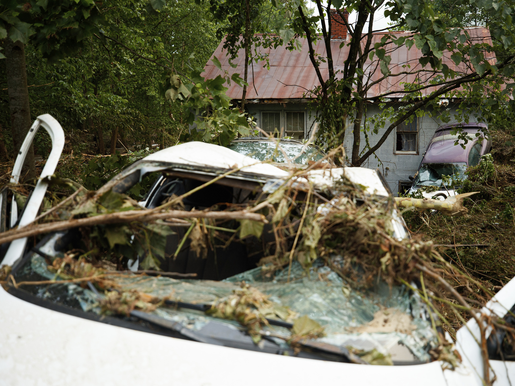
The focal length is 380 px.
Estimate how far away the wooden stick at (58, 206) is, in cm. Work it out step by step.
Edge pixels: (32, 222), (84, 187)
Actual span ≈ 31.2 cm
Span in pixels = √((84 - 32)² + (222 - 187)²) = 63 px
Distance from the camera = focal length × actual span / span in pixels = 380 × 31.2 / 63 = 188.2 cm
